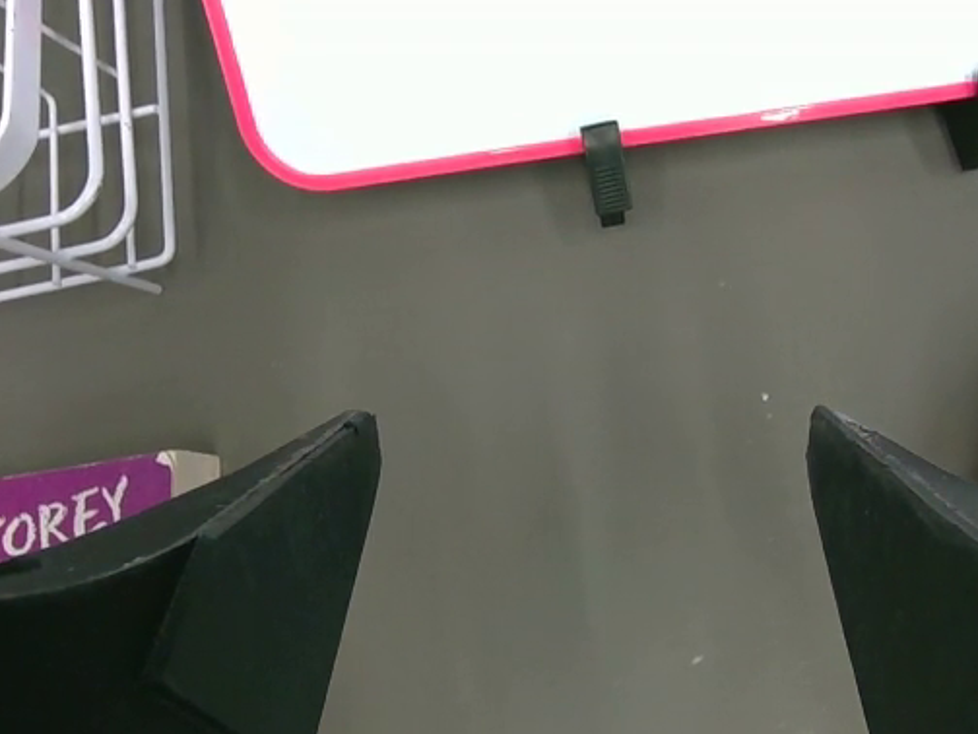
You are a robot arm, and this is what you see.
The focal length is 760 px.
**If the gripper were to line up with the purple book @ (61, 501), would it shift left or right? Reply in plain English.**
The purple book @ (61, 501) lies to the gripper's left.

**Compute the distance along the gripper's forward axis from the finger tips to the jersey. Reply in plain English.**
I'd need a view that shows the jersey, and this one doesn't.

